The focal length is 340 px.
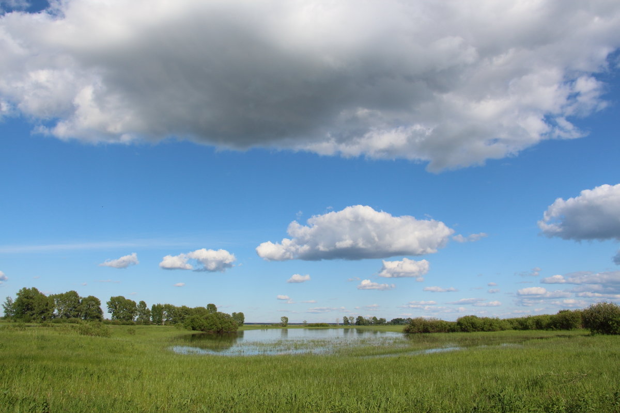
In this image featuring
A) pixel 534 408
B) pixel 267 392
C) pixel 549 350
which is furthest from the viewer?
pixel 549 350

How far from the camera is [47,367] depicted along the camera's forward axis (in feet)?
49.3

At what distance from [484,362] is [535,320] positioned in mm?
50888

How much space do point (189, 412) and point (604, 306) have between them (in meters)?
45.7

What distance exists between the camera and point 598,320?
37.8 metres

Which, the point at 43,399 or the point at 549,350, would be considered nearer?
the point at 43,399

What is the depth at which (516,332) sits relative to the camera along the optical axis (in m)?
53.6

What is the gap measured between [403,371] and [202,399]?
33.0ft

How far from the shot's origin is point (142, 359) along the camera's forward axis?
854 inches

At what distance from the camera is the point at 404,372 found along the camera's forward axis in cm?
1620

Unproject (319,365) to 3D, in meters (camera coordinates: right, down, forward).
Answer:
(0.51, 9.02, 19.47)

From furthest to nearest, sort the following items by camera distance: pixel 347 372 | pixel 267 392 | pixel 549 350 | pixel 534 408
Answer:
pixel 549 350 > pixel 347 372 > pixel 267 392 > pixel 534 408

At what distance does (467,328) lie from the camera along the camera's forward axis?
63500 millimetres

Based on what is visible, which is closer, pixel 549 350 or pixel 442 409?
pixel 442 409

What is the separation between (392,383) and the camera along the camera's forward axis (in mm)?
13328

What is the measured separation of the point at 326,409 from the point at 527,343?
30.9 m

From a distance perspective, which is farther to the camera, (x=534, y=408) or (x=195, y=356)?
(x=195, y=356)

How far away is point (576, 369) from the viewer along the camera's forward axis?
552 inches

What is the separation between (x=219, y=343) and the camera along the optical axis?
43062 mm

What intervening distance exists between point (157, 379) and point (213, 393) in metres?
4.54

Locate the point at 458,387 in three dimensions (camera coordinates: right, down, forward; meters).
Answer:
(5.25, 6.40, 12.15)

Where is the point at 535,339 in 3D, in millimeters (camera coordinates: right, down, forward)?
(23508, 13922, 35844)

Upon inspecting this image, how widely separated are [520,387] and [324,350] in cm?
2235
